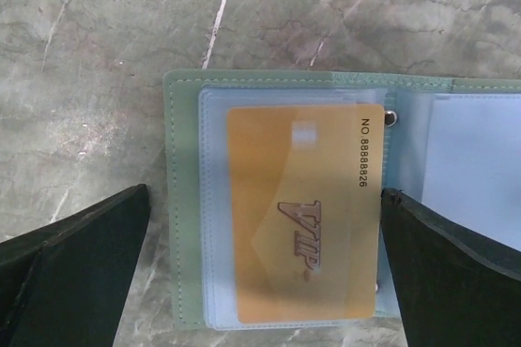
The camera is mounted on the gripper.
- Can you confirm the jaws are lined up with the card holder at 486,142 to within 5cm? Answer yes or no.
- no
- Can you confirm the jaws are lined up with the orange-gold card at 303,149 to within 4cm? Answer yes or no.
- yes
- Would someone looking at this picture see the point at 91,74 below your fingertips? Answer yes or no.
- no
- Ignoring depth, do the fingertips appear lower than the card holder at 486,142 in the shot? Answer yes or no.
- yes
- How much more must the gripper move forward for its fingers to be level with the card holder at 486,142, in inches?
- approx. 0.6in
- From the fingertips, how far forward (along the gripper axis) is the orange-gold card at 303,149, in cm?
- approx. 0.6cm
